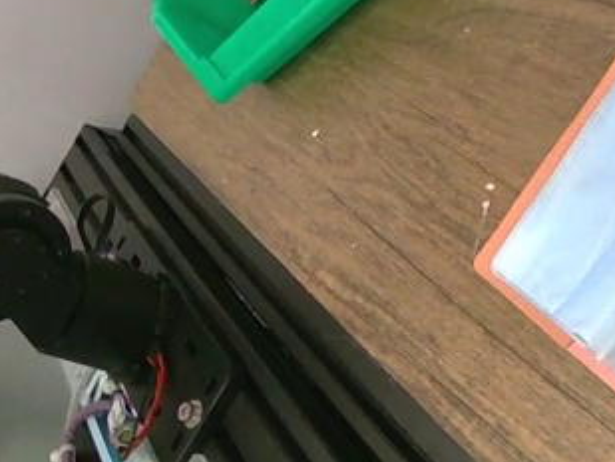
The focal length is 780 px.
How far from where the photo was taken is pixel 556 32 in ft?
1.089

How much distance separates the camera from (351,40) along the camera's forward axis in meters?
0.448

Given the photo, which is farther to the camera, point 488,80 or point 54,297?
point 54,297

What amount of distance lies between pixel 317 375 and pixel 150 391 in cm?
12.1

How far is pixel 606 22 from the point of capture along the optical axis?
0.313m

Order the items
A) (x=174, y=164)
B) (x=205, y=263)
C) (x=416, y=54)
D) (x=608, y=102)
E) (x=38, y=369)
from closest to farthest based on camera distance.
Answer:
(x=608, y=102) < (x=416, y=54) < (x=205, y=263) < (x=174, y=164) < (x=38, y=369)

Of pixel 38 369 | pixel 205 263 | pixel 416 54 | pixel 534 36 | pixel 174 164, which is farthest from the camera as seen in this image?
pixel 38 369

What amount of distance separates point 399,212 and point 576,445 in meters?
0.142

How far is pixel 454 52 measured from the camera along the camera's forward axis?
1.237 ft

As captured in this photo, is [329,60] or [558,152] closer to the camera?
[558,152]

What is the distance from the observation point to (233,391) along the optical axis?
405 millimetres

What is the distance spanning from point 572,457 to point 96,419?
33.8cm

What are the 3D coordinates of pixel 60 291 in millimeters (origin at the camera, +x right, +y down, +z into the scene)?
(-127, 31, 407)

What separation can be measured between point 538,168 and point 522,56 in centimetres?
6.0

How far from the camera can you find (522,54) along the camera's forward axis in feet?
1.124

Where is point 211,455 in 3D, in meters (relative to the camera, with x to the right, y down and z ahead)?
(-0.048, 0.114, 0.403)

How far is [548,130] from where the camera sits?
0.316 m

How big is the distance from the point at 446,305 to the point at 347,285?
65 mm

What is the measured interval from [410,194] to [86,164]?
0.395m

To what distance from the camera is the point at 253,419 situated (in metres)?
0.389

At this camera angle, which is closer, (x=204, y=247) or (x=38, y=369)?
(x=204, y=247)

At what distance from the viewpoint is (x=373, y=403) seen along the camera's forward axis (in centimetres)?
34.0

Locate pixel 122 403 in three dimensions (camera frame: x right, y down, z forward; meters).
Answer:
(-0.109, 0.101, 0.466)
